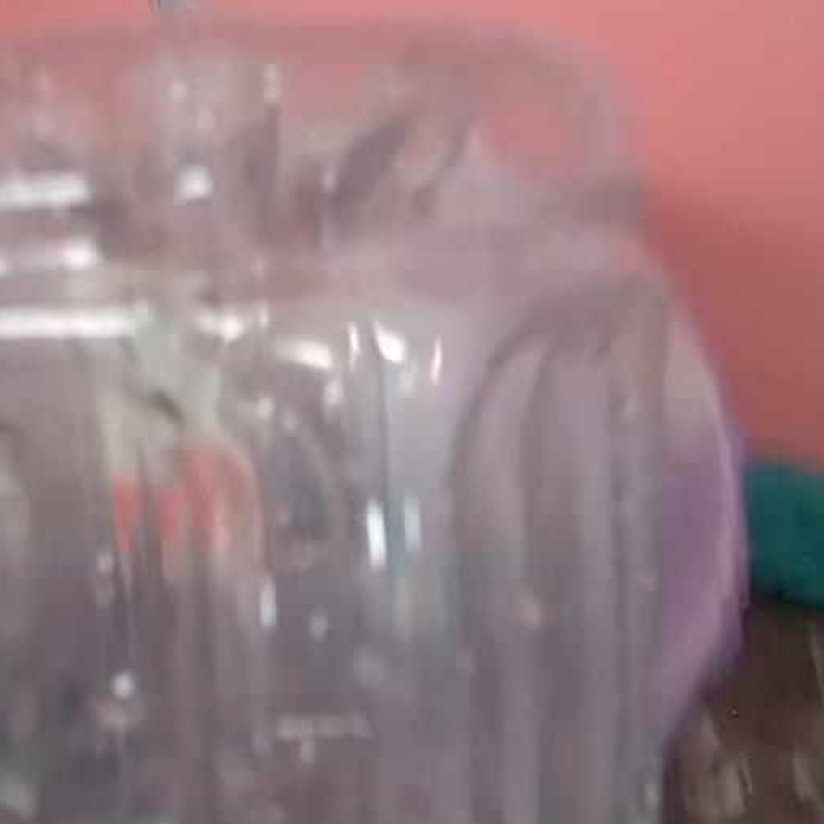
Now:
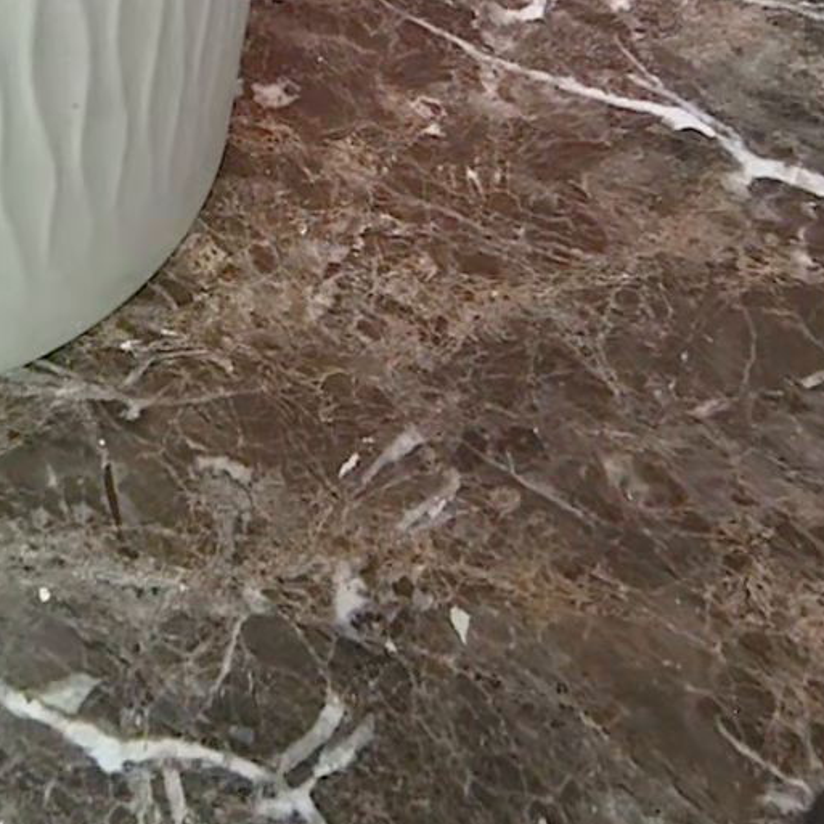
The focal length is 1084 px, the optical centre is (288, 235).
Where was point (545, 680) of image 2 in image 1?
out of view
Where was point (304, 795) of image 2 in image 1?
out of view
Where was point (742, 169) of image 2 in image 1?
out of view
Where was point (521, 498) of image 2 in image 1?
out of view
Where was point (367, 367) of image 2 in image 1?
out of view
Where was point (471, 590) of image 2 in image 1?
out of view
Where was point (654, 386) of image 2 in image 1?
out of view
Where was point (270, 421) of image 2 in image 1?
out of view
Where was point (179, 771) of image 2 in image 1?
out of view
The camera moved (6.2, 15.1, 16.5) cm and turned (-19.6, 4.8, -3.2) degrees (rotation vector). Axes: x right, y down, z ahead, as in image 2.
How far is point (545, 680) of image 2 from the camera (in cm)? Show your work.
Same point in image 1: out of view, so can't triangulate
Depth by eye ~ 28.1 cm
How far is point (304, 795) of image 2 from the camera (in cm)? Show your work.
Same point in image 1: out of view, so can't triangulate
Depth by eye ~ 26.1 cm
